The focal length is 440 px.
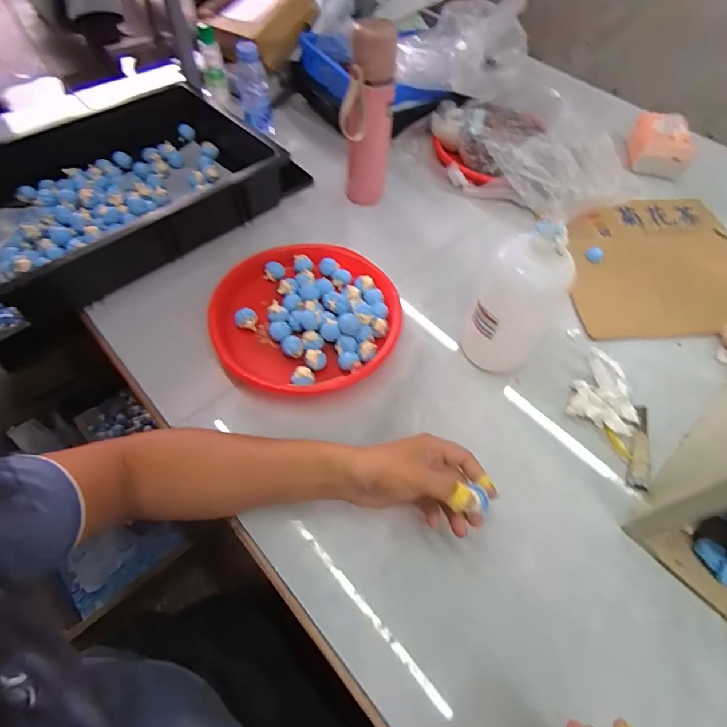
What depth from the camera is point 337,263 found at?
2.129 ft

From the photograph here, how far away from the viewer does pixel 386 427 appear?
55.2 cm

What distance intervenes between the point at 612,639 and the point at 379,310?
1.443 feet

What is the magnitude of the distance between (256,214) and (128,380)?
1.087 ft

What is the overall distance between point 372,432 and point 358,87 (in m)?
0.471

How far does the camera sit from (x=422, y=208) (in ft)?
2.602

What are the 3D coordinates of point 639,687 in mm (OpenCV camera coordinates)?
(253, 297, 406)

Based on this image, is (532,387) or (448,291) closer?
(532,387)

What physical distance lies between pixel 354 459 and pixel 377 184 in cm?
50.4

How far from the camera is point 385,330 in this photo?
23.36 inches

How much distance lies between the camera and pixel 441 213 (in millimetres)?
785

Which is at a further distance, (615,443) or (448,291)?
(448,291)

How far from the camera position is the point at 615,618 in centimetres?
44.1

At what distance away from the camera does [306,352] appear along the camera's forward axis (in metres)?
0.567

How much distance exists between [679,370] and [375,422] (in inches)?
16.44

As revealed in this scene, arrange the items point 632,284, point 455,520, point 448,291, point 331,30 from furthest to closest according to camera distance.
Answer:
point 331,30 → point 632,284 → point 448,291 → point 455,520

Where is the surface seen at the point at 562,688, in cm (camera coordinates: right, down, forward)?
(18.8, 30.6, 41.6)

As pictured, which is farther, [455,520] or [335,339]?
[335,339]

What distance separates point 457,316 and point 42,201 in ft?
2.094

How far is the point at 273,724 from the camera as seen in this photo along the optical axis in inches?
19.52

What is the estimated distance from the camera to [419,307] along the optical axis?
666 mm

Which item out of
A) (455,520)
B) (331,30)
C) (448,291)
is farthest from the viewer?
(331,30)

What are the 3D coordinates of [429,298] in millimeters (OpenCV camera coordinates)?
(99, -97, 663)
